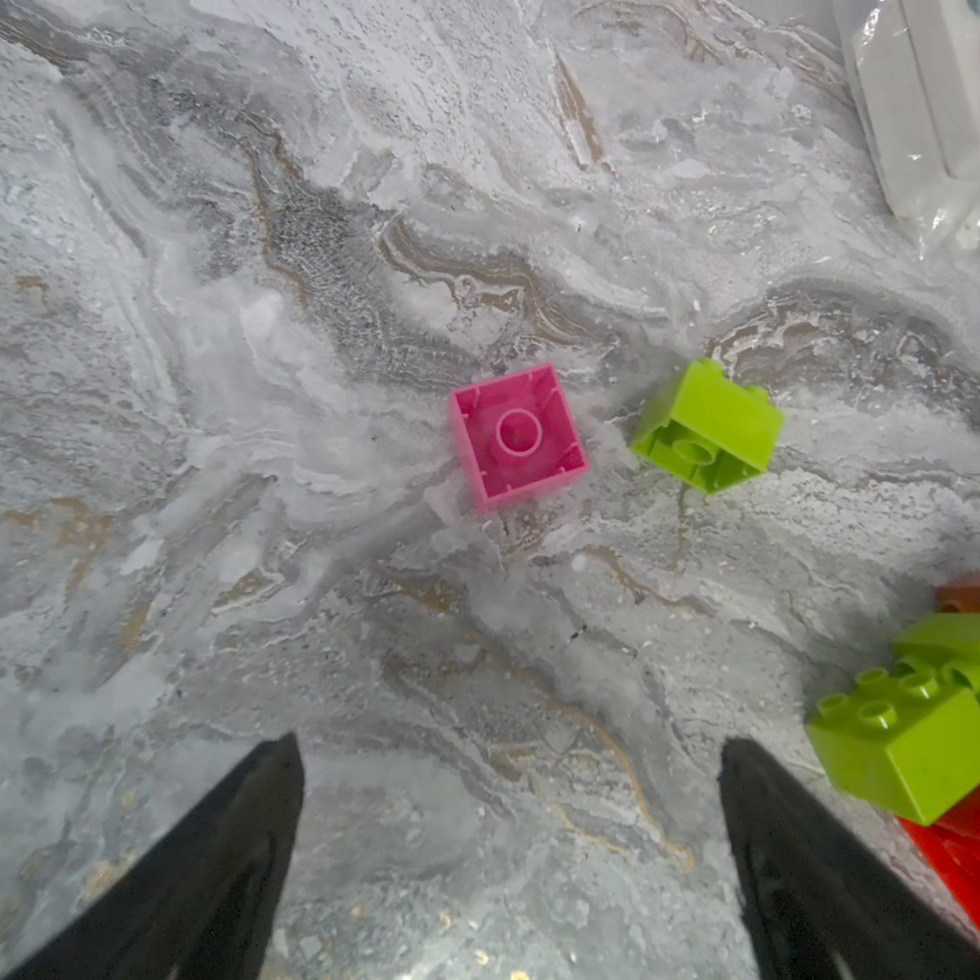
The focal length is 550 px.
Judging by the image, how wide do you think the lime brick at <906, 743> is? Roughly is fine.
4 centimetres.

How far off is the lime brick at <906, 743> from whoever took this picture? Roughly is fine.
14 centimetres.

